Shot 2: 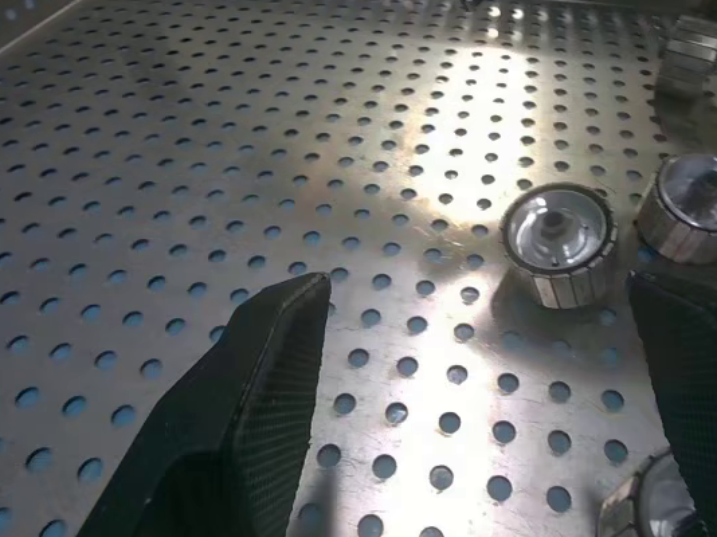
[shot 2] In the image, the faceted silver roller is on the right.
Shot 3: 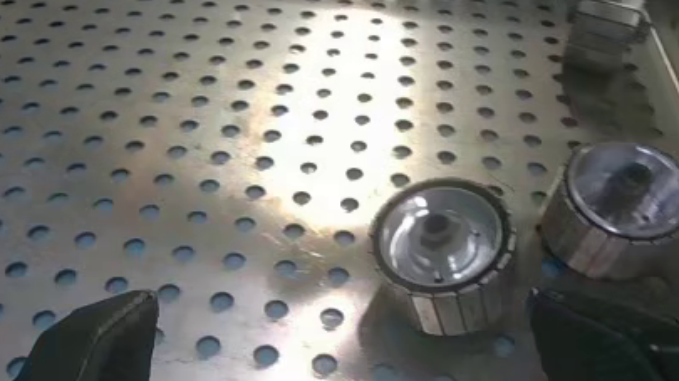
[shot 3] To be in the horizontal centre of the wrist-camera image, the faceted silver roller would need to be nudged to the left.
